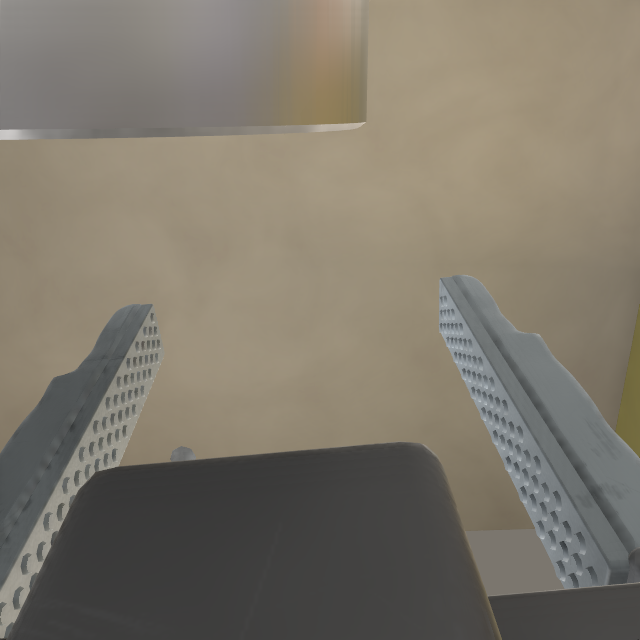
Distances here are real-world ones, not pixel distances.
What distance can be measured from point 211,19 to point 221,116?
0.034 ft

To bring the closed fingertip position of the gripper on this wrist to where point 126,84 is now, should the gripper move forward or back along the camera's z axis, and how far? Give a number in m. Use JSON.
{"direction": "back", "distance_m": 0.105}

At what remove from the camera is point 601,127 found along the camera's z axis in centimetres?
187.5

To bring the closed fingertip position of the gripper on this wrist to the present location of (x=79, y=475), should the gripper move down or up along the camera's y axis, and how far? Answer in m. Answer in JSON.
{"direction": "down", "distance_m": 0.029}

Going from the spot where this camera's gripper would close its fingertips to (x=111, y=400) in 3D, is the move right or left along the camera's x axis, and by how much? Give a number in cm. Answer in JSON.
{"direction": "left", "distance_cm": 3.9}

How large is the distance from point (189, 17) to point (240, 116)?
1.2cm

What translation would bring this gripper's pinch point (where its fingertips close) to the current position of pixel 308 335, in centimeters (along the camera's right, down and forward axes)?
(-3.5, 5.6, 190.4)

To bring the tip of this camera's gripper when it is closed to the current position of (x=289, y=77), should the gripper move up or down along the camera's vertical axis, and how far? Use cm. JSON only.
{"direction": "up", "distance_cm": 3.0}

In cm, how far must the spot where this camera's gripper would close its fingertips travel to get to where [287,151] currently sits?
177.6

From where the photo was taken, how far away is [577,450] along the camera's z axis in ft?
0.307

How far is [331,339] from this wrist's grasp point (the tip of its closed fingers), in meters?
1.915

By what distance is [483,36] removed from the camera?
1770mm

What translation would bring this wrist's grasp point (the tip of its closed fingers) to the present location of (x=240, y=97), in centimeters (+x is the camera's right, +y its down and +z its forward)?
(-0.4, -2.6, -9.8)

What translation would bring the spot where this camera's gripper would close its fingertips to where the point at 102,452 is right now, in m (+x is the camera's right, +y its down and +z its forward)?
(-0.038, 0.028, -0.050)

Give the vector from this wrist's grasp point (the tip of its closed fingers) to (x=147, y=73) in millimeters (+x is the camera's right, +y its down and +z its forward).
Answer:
(-13, -26, -105)

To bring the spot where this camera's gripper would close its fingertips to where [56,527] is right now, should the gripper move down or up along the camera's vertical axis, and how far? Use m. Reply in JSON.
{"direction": "down", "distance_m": 0.036}

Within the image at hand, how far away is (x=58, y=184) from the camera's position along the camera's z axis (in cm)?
186.3

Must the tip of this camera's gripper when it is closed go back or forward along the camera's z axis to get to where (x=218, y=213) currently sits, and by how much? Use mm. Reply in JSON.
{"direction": "forward", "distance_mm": 1747}

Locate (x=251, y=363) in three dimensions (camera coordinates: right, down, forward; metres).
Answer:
(-0.247, 0.157, 2.100)

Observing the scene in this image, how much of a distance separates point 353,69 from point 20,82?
0.048 meters
